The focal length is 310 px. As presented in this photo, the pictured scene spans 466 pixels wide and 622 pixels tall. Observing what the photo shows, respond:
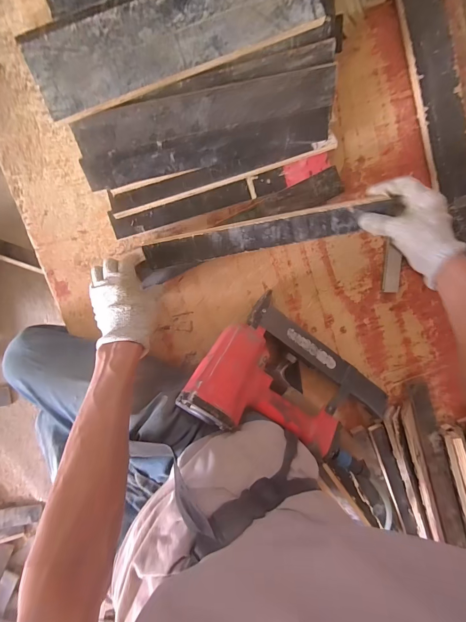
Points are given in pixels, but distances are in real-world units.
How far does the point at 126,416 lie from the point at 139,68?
1.442 ft

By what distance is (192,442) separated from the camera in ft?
1.547

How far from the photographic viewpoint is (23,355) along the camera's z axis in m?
0.507

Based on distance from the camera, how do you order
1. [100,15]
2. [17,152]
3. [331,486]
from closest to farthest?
[100,15] < [17,152] < [331,486]

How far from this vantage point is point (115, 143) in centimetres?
43.8

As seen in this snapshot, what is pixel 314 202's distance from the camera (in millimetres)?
515

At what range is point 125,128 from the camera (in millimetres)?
429

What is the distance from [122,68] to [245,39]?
16.0 cm

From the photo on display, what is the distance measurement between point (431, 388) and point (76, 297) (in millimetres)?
691

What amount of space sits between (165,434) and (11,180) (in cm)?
47.1

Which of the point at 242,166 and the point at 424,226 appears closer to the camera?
the point at 424,226

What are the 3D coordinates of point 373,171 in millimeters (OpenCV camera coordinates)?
(238, -238, 536)

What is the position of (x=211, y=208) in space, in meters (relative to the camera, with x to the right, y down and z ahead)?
(-0.036, -0.170, 0.523)

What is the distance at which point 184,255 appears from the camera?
504mm

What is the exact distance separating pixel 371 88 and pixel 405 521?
800mm

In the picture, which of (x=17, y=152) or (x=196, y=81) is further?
(x=17, y=152)

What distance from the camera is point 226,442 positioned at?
452 mm

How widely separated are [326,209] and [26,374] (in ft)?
1.728

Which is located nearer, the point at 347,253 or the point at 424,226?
the point at 424,226

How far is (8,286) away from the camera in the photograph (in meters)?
1.139

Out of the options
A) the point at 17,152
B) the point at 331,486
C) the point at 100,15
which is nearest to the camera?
the point at 100,15

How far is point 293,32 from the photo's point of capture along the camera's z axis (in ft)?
1.327

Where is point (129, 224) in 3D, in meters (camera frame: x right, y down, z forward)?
(-0.168, -0.141, 0.510)
